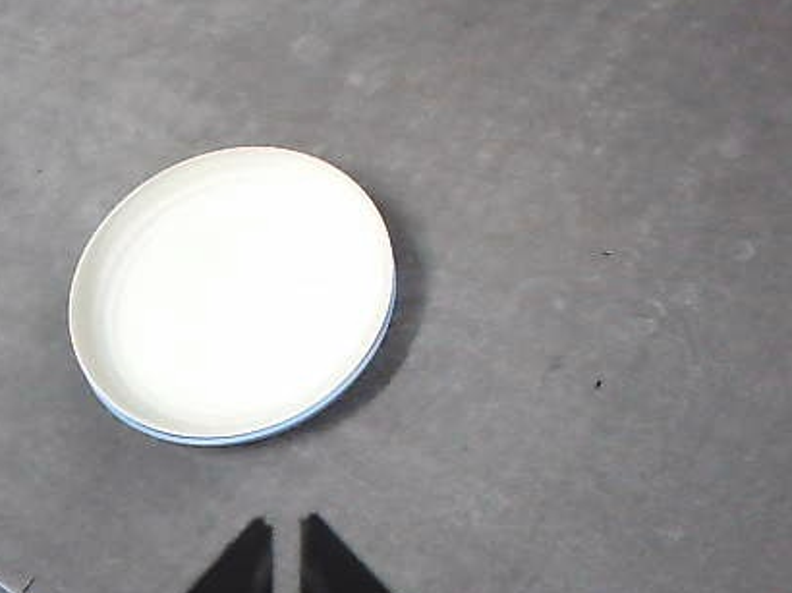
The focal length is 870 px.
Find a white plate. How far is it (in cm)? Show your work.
Pixel: (234, 286)
Edges: (74, 348), (389, 243)
Size in the image = √((389 - 74)² + (348 - 243)²) = 332 px
Actual size ≈ 20.0 cm
Distance from the camera = focal length × actual size / size in the image = 870 × 20.0 / 332 = 52.4 cm
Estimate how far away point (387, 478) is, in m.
0.470
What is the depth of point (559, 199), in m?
0.540
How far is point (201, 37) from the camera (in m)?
0.705
